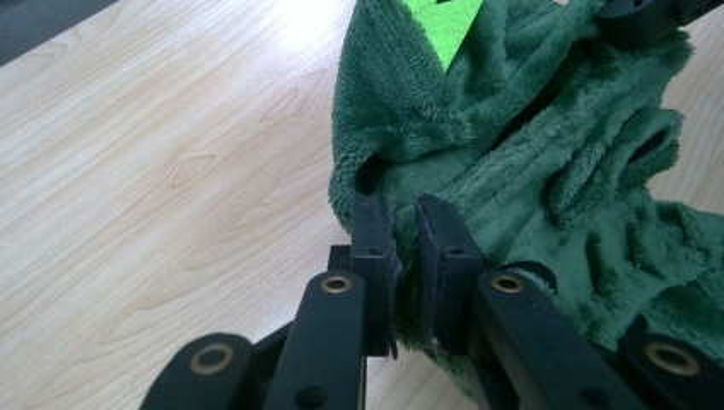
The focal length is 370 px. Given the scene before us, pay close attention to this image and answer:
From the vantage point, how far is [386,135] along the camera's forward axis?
103mm

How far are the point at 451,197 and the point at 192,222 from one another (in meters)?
0.168

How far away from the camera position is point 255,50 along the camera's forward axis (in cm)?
27.5

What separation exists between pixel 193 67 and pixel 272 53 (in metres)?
0.058

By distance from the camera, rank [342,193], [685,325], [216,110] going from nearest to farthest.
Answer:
[342,193] < [685,325] < [216,110]

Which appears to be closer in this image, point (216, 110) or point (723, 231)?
point (723, 231)

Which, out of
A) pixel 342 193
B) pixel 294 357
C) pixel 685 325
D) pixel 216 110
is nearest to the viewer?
pixel 294 357

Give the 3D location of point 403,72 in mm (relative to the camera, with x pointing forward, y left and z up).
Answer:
(101, -11, 36)

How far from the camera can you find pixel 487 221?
107mm

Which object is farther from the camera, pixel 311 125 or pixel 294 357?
pixel 311 125

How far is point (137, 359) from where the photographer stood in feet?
0.605

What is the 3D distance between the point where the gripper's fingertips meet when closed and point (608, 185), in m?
0.079

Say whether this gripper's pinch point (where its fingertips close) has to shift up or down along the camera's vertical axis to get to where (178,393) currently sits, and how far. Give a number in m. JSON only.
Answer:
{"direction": "down", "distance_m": 0.018}

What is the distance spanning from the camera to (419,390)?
0.174 metres

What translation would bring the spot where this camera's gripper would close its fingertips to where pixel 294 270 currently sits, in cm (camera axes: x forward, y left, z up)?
(8.8, 4.6, -2.8)

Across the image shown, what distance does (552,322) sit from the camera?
60 mm

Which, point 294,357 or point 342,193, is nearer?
point 294,357

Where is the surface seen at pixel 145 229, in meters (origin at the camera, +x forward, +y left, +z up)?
(0.215, 0.126, -0.014)

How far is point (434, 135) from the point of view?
0.103 meters

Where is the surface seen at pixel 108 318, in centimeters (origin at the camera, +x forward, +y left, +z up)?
(19.4, 13.4, -6.0)

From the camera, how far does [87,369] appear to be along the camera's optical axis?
0.183 metres

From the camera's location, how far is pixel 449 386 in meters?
0.174

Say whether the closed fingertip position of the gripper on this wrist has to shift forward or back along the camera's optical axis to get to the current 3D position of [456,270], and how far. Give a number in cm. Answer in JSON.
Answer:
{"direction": "back", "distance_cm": 3.8}

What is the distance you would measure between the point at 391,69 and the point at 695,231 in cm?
16.6

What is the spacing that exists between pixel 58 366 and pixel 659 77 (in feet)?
0.945

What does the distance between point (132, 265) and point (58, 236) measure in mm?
52
